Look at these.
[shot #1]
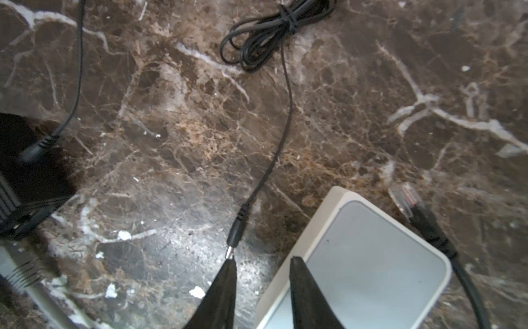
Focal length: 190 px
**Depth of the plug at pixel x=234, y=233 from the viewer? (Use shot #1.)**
12.5 cm.

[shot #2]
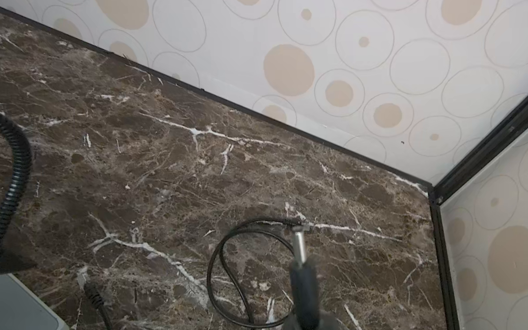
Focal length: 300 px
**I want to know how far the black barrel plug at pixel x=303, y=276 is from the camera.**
8.6 cm.

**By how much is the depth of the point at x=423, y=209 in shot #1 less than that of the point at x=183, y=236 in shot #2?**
34.4 cm.

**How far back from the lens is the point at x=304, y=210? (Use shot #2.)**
52.0 cm.

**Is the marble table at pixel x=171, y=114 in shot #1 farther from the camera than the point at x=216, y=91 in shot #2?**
No.

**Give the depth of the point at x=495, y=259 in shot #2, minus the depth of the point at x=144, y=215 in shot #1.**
33.8 cm.

